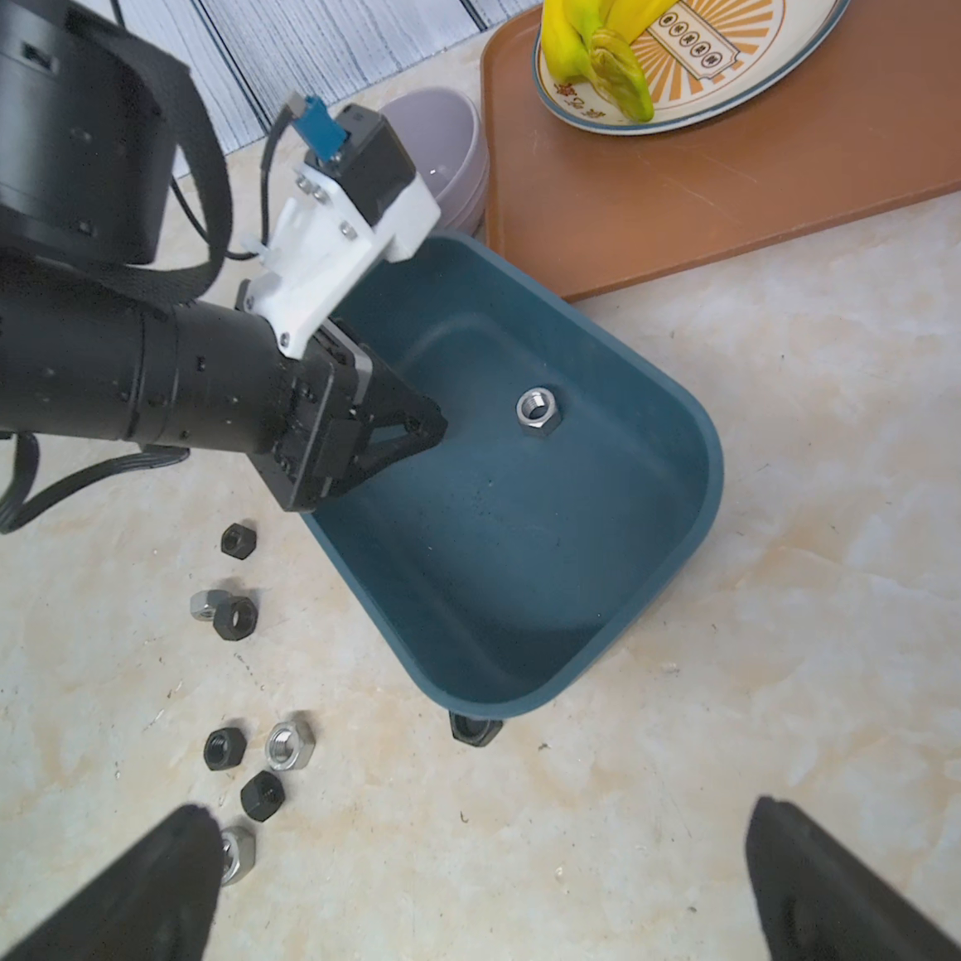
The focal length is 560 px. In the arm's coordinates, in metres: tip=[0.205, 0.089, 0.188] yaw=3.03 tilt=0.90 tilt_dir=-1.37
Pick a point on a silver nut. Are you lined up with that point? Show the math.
Silver nut: pixel (290, 745)
Where the gripper would land if it went straight down: (635, 766)
Offset right in the image ≈ -0.190 m
Offset up in the image ≈ 0.006 m
Image right, in the arm's axes = (cos(yaw), sin(yaw)) = (cos(3.03), sin(3.03)) = (-0.994, 0.111)
Image up, in the arm's axes = (-sin(yaw), cos(yaw)) = (-0.111, -0.994)
Move = offset right * image right + offset up * image up = -0.190 * (-0.994, 0.111) + 0.006 * (-0.111, -0.994) = (0.188, -0.027) m
Goal = tip + move = (0.205, 0.089) + (0.188, -0.027) = (0.393, 0.062) m
Distance to move = sqrt(0.188^2 + (-0.027)^2) = 0.190 m
Lined up (within 0.02 m)? 0.190 >= 0.02, so no
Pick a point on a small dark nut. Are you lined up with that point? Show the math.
Small dark nut: pixel (240, 538)
Where the gripper would land if it went straight down: (635, 766)
Offset right in the image ≈ -0.243 m
Offset up in the image ≈ 0.123 m
Image right, in the arm's axes = (cos(yaw), sin(yaw)) = (cos(3.03), sin(3.03)) = (-0.994, 0.111)
Image up, in the arm's axes = (-sin(yaw), cos(yaw)) = (-0.111, -0.994)
Move = offset right * image right + offset up * image up = -0.243 * (-0.994, 0.111) + 0.123 * (-0.111, -0.994) = (0.228, -0.149) m
Goal = tip + move = (0.205, 0.089) + (0.228, -0.149) = (0.433, -0.060) m
Distance to move = sqrt(0.228^2 + (-0.149)^2) = 0.272 m
Lined up (within 0.02 m)? 0.272 >= 0.02, so no
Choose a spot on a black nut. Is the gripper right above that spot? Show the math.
Black nut: pixel (262, 797)
Where the gripper would land if it went straight down: (635, 766)
Offset right in the image ≈ -0.192 m
Offset up in the image ≈ -0.018 m
Image right, in the arm's axes = (cos(yaw), sin(yaw)) = (cos(3.03), sin(3.03)) = (-0.994, 0.111)
Image up, in the arm's axes = (-sin(yaw), cos(yaw)) = (-0.111, -0.994)
Move = offset right * image right + offset up * image up = -0.192 * (-0.994, 0.111) + (-0.018) * (-0.111, -0.994) = (0.193, -0.003) m
Goal = tip + move = (0.205, 0.089) + (0.193, -0.003) = (0.398, 0.086) m
Distance to move = sqrt(0.193^2 + (-0.003)^2) = 0.193 m
Lined up (within 0.02 m)? 0.193 >= 0.02, so no
